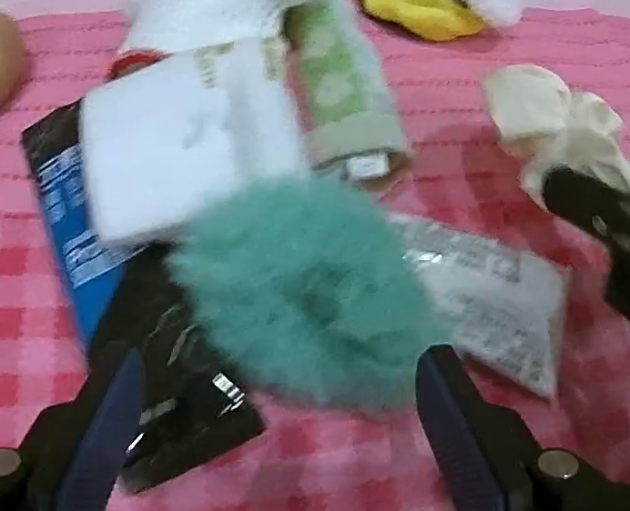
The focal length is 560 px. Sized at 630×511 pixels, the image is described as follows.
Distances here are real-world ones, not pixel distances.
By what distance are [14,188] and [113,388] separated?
0.15 metres

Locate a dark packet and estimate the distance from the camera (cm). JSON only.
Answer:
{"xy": [177, 383], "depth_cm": 16.5}

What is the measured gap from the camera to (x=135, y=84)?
18.0cm

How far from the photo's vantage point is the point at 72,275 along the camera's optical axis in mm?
183

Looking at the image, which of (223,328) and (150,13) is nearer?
(223,328)

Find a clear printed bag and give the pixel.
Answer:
(489,300)

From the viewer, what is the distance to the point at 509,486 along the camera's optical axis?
75 mm

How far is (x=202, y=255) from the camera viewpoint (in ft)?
0.52

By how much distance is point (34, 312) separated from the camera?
18.8cm

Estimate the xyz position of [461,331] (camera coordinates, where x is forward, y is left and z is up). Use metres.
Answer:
(0.186, -0.050, -0.026)

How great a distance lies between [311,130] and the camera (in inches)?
7.99

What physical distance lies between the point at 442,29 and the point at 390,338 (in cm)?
19.5

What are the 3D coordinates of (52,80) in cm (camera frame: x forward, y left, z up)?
(24.2, 12.9, 8.4)

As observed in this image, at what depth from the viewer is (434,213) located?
0.23 metres

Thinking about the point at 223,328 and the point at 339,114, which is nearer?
the point at 223,328

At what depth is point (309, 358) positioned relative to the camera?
0.17 meters

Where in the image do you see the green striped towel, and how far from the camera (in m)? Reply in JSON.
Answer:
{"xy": [349, 82], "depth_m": 0.204}

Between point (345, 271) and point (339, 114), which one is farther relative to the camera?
point (339, 114)

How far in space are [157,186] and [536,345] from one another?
5.66 inches

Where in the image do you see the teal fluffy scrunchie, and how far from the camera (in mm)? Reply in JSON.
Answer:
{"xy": [300, 278], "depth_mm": 158}

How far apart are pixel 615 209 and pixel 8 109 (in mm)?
258
